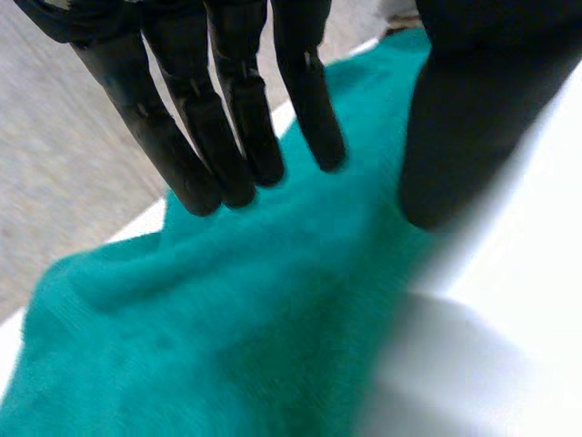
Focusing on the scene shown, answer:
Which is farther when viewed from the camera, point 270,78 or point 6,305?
point 270,78

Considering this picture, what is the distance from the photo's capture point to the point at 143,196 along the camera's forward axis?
0.633 metres

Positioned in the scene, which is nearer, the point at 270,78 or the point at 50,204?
the point at 50,204

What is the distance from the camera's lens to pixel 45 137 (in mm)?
543

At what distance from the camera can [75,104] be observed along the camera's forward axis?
562 mm

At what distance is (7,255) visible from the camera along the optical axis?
52.5 cm

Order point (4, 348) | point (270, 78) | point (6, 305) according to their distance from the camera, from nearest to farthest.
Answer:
point (4, 348) → point (6, 305) → point (270, 78)

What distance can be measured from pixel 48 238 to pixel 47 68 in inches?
10.20

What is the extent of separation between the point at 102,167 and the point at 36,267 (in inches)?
7.23

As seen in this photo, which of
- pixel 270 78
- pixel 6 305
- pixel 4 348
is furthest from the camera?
pixel 270 78

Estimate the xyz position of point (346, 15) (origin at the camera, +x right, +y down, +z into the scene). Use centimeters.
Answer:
(12.2, -45.7, 78.8)

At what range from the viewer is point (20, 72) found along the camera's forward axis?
20.43 inches

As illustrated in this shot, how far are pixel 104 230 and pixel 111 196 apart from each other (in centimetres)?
6.0

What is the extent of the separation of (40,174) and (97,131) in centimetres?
10.8

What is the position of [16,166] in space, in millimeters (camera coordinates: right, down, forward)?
(-408, -82, 524)

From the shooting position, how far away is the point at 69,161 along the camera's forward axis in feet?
1.847

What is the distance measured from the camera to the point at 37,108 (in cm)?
53.4

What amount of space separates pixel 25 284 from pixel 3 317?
53mm

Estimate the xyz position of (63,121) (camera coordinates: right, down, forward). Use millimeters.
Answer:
(-358, -157, 554)

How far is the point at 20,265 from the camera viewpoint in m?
0.535

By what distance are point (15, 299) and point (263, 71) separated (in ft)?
1.993

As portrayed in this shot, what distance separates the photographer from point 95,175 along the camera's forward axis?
586mm
